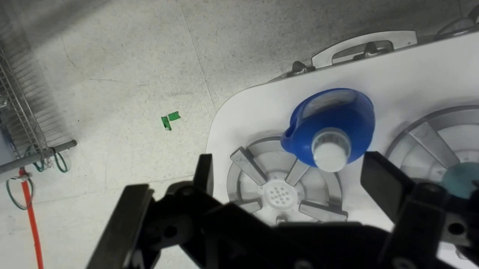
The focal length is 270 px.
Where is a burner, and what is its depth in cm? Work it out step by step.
Position in the image: (280, 189)
Edges: (227, 183), (338, 177)
Span in pixels = √((338 − 227)² + (183 − 177)²) = 111 px
Real span ≈ 12.8 cm
Depth = focal length × real span ÷ span in pixels = 270 × 12.8 ÷ 111 = 31.1 cm
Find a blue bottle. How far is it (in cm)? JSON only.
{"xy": [326, 136], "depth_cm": 16.9}
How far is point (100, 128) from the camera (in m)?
0.988
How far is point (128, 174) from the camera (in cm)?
100.2
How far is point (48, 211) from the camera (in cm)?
123.1
